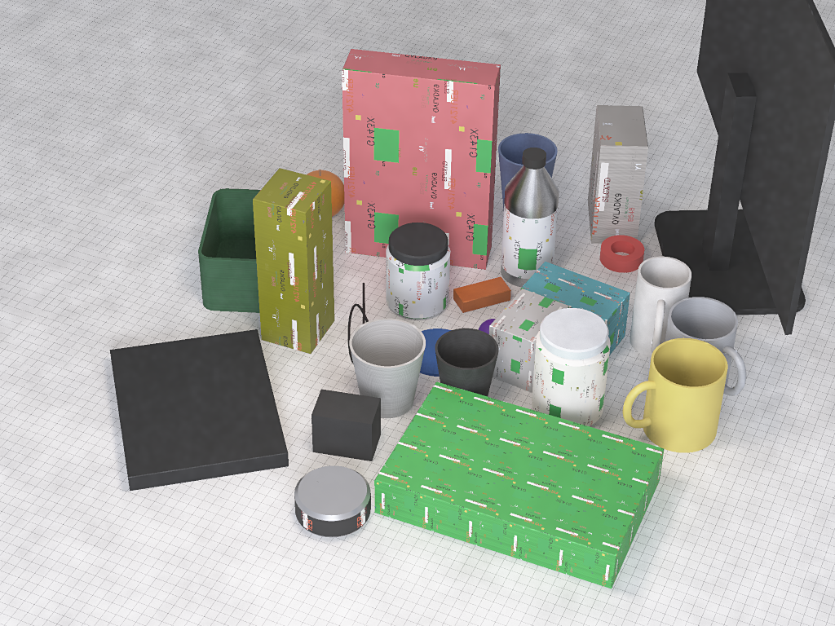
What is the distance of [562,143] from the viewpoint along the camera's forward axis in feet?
8.116

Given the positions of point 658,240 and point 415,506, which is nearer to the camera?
point 415,506

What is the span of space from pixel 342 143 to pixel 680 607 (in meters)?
0.958

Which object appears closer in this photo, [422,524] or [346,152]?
[422,524]

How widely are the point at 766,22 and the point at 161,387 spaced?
84.5cm

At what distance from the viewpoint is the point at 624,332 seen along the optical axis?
6.980 feet

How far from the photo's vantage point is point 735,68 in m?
2.170

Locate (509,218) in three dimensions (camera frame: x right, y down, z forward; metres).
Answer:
(0.117, -0.122, 2.157)

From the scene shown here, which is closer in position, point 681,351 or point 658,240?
point 681,351

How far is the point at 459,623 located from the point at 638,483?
25.8cm

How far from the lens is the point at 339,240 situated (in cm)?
228.5

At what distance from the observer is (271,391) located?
201.7cm

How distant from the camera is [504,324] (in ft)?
6.651

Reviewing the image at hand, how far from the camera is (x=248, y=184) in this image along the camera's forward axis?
238.4 cm

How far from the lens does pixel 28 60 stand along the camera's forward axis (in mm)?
2634

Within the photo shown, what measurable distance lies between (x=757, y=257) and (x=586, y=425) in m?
0.414

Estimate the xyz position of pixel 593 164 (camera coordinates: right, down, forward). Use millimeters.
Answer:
(239, -202, 2288)
